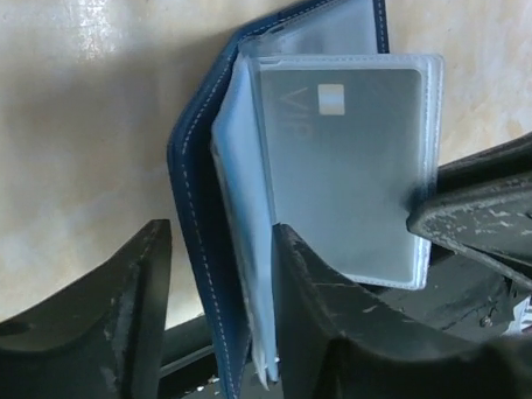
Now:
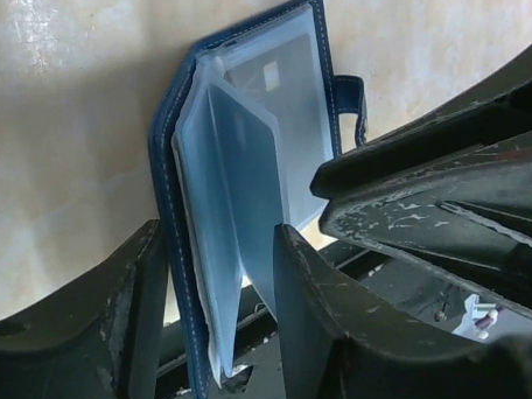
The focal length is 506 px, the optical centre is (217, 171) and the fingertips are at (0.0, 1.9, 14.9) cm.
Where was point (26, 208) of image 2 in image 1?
[71, 193]
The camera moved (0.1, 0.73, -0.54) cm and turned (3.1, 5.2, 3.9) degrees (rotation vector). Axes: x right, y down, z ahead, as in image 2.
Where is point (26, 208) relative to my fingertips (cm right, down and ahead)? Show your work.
Match in image 1: (71, 193)
Lens distortion: small
Without the rotation = (71, 193) rotated by (-3.1, -5.2, -3.9) degrees = (22, 233)
Shift in y = 233 - 208 = 25 px
Pixels from centre = 233 - 171 = 62 px
Depth = (focal length × move down - pixels from centre × move ahead) / shift = (506 × 0.73 - 62 × (-0.54)) / 25 = (369.38 - (-33.48)) / 25 = 402.86 / 25 = 16.1 cm
Right of the camera = (x - centre x) × depth / focal length = (26 - 217) × 16.1 / 506 = -6.1 cm
Down from the camera = (y - centre y) × depth / focal length = (208 - 171) × 16.1 / 506 = 1.2 cm
Offset = (right, down, depth) - fingertips = (-6.1, 1.2, 16.1) - (0.0, 1.9, 14.9) = (-6.1, -0.7, 1.2) cm
Between the fingers? no
